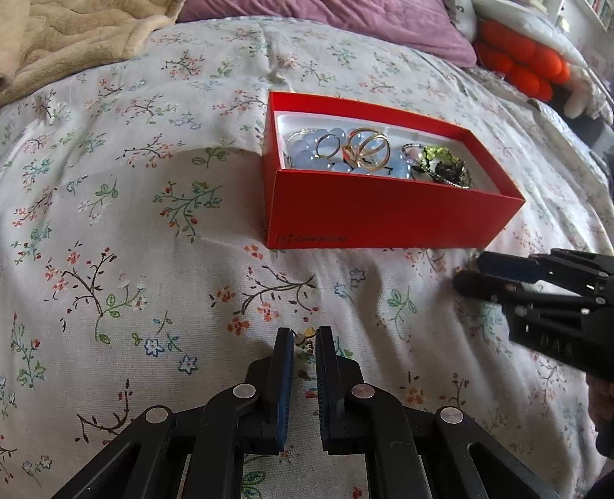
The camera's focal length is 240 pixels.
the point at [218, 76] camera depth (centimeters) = 27.8
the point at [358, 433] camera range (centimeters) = 6.4
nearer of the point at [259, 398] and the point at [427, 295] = point at [259, 398]
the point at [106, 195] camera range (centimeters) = 15.6
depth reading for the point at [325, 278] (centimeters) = 15.4
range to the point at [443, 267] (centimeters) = 17.2
